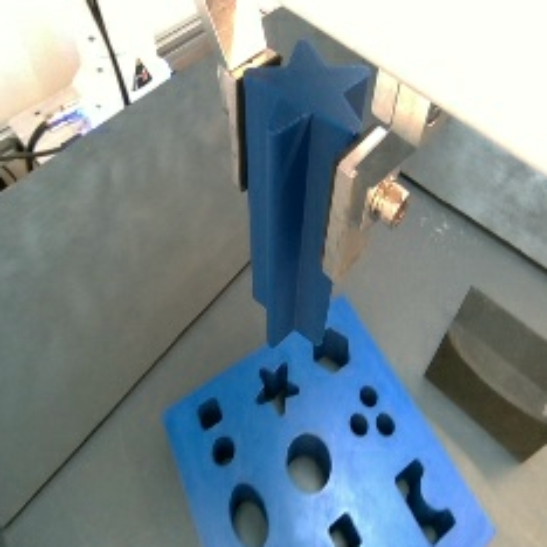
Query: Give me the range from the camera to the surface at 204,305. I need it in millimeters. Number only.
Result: 483
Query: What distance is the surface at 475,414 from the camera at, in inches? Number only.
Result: 16.1
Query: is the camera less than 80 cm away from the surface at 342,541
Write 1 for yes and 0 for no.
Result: 1
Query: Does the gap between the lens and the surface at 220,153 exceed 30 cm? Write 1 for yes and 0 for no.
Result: 1
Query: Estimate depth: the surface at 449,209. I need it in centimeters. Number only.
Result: 58.0
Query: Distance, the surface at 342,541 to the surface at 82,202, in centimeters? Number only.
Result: 37.9
